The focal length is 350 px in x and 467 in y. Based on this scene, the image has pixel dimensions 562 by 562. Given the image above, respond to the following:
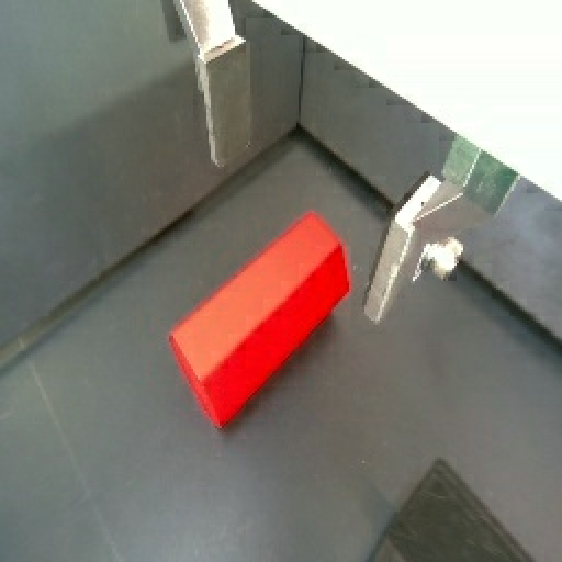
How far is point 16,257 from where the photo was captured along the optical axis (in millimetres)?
209

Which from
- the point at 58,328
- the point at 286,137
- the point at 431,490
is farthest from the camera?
the point at 286,137

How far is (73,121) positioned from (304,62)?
0.196 m

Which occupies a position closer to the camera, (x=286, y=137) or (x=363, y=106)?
(x=363, y=106)

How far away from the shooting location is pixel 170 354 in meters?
0.218

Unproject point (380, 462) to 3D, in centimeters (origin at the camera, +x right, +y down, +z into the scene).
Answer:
(6.0, 7.5, 19.2)

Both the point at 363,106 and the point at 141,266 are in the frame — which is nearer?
the point at 141,266

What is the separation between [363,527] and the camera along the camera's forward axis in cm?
17.7

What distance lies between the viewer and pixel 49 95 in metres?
0.212

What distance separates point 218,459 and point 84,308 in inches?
4.82

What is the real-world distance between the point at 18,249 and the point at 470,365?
0.950 feet

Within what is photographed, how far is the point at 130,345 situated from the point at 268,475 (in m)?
0.107

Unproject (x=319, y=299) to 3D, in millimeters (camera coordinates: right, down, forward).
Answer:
(26, 7, 200)

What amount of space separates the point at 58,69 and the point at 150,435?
0.180 m

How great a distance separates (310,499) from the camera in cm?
18.3

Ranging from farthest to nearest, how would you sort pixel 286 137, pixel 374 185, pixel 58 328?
pixel 286 137 > pixel 374 185 > pixel 58 328

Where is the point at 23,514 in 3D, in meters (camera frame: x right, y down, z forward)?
(-0.130, 0.090, 0.176)

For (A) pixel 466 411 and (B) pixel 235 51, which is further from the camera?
(A) pixel 466 411

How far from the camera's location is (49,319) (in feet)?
0.732

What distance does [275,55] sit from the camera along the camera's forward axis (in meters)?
0.293

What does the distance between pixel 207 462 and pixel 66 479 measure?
7.5cm

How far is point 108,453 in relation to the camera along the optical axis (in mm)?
190

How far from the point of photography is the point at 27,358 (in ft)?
0.704
